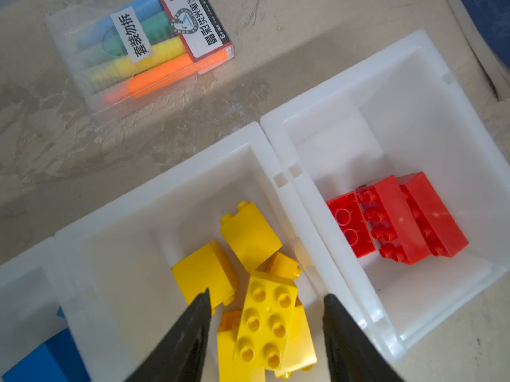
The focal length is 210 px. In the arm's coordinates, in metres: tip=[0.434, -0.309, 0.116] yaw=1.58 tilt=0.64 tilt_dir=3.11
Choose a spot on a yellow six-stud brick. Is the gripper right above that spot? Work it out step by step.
Yellow six-stud brick: pixel (266, 325)
Spot straight below the gripper: (264, 282)
Offset right in the image ≈ 0.002 m
Offset up in the image ≈ -0.024 m
Image right, in the arm's axes = (cos(yaw), sin(yaw)) = (cos(1.58), sin(1.58)) = (-0.009, 1.000)
Image up, in the arm's axes = (-sin(yaw), cos(yaw)) = (-1.000, -0.009)
Move = offset right × image right + offset up × image up = 0.002 × (-0.009, 1.000) + (-0.024) × (-1.000, -0.009) = (0.024, 0.002) m
Goal = tip + move = (0.434, -0.309) + (0.024, 0.002) = (0.458, -0.307) m
Length of the move = √(0.024² + 0.002²) = 0.024 m
Lined up (within 0.02 m)? 0.024 ≥ 0.02, so no
